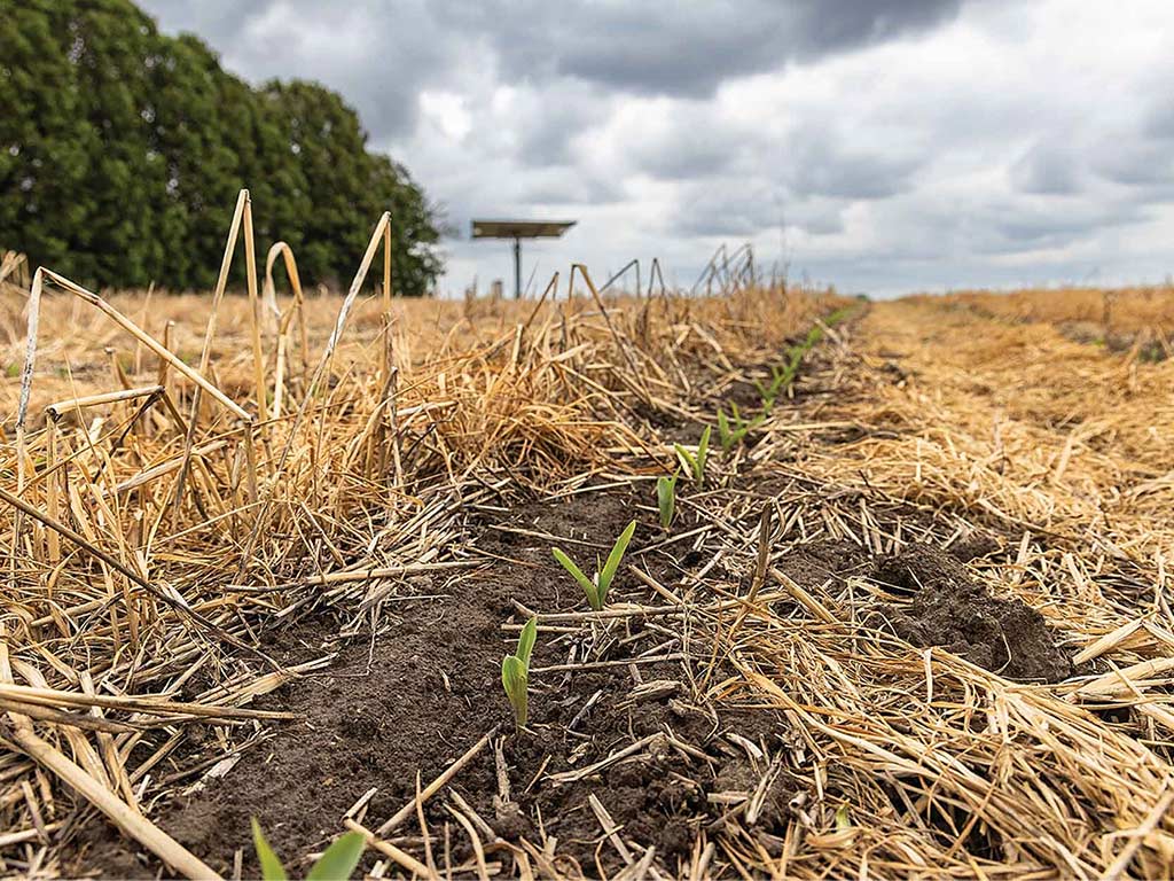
The depth of the seedling leaf at (615, 561) is 25.3 inches.
The seedling leaf at (615, 561) and the young plant sprout at (519, 672) sit about 4.2 inches from each other.
In this image, the depth of the young plant sprout at (519, 672) is roughly 22.0 inches.
The range from the camera to the point at (704, 703) is 23.3 inches.
